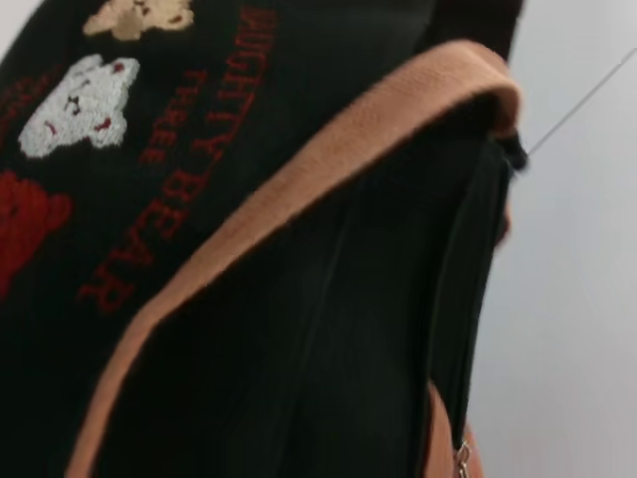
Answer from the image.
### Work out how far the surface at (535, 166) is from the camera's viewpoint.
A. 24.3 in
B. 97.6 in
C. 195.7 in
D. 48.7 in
A

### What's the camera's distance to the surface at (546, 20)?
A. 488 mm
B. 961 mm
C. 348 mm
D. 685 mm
D

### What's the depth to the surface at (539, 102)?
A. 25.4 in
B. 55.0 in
A

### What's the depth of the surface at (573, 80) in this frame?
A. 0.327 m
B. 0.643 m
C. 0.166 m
B

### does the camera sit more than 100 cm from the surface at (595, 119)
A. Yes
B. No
B

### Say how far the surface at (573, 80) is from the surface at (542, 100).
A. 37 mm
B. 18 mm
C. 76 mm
A

